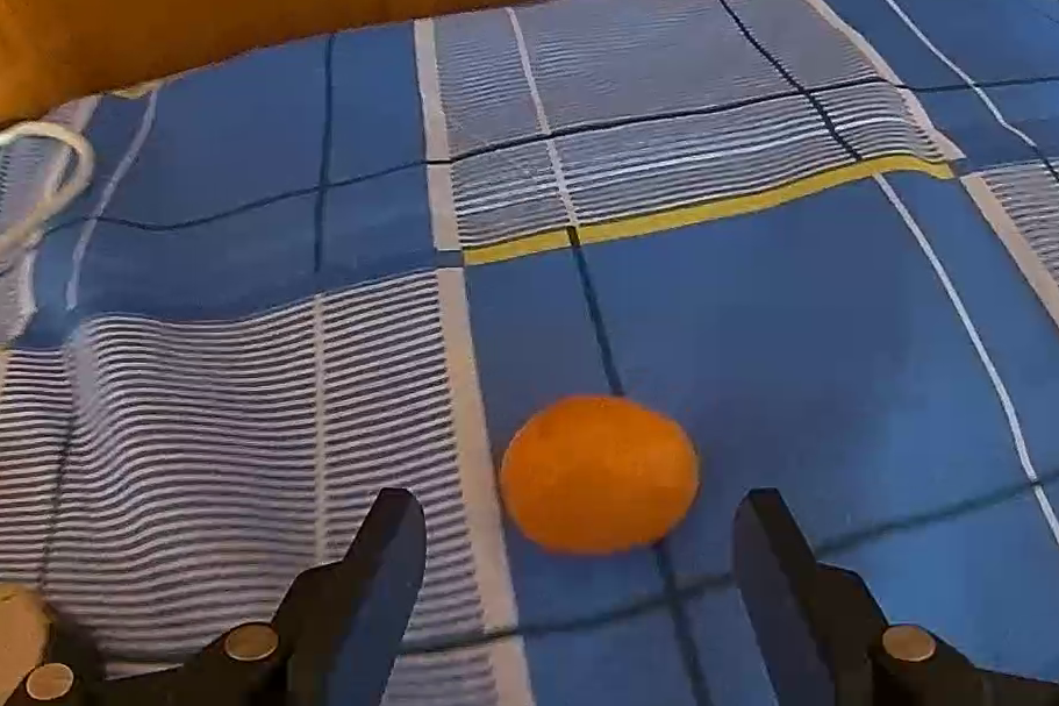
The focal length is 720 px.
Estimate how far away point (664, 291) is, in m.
0.191
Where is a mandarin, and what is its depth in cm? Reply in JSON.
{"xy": [600, 472], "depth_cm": 13.3}
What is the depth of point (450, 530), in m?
0.153
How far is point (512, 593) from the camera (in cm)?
14.2
